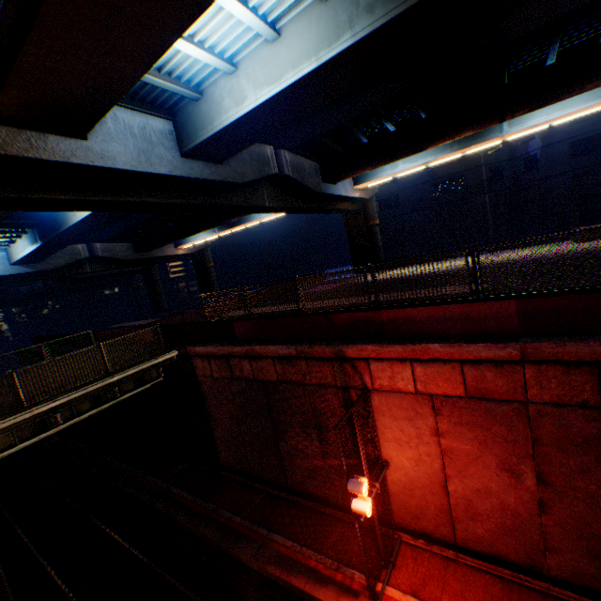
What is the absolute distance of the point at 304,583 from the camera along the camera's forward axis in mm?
8578

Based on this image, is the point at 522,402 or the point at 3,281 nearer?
the point at 522,402

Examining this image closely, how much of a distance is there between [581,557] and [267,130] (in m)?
15.0

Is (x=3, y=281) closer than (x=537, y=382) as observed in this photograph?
No

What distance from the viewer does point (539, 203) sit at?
31.3 m

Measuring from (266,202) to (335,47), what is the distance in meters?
10.6

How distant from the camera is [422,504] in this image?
28.9ft

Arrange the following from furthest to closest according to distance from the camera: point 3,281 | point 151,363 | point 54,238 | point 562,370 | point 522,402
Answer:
point 3,281 > point 54,238 > point 151,363 > point 522,402 > point 562,370

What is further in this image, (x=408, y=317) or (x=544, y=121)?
(x=544, y=121)

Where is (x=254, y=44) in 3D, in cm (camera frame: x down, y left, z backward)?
(-758, 138, -891)

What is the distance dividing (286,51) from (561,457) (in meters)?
12.3

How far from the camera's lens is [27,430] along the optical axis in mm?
10945

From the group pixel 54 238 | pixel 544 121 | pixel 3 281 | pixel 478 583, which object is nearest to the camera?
pixel 478 583

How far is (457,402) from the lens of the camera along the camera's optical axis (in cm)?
757

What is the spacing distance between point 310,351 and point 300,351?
1.33 ft

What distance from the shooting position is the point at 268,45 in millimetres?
8711

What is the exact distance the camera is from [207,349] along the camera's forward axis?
1253 centimetres

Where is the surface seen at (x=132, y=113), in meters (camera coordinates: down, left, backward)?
(-6.44, 5.76, -10.33)

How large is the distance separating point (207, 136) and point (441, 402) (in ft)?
37.5

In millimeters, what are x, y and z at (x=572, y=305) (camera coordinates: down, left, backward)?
(104, -5485, -6062)

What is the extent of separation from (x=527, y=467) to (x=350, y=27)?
1140 centimetres

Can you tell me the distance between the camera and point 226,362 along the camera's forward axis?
1227 centimetres

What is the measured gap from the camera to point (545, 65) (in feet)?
44.2
